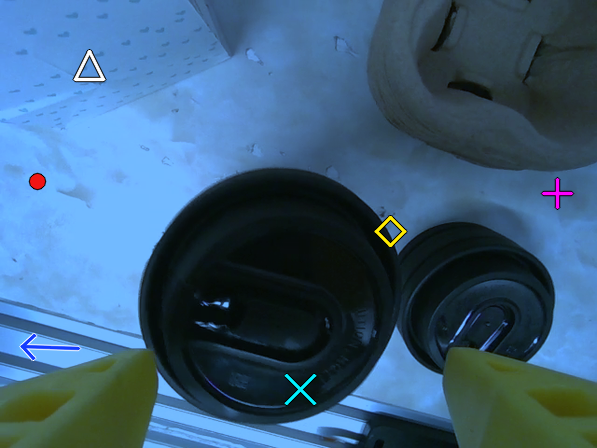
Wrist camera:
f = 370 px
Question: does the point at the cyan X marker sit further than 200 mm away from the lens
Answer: No.

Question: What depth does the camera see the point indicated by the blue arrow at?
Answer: 252 mm.

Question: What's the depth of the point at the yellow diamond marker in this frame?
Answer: 233 mm.

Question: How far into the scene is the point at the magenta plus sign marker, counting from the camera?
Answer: 227 mm.

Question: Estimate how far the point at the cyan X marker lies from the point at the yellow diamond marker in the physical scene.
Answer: 135 mm.

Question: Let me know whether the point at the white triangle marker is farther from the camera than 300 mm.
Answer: No.

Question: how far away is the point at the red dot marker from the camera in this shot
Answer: 228 mm.

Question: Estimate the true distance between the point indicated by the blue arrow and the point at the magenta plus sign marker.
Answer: 370 mm.

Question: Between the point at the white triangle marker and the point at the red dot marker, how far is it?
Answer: 123 mm.

